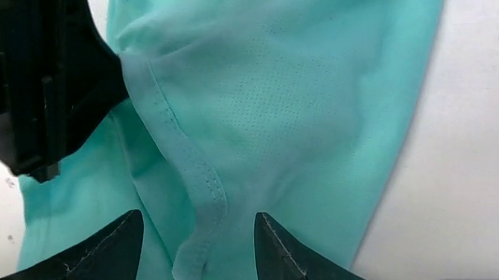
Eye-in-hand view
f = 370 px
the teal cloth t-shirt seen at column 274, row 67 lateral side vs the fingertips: Right
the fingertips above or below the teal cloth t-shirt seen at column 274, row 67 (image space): Below
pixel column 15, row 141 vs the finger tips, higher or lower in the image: Higher
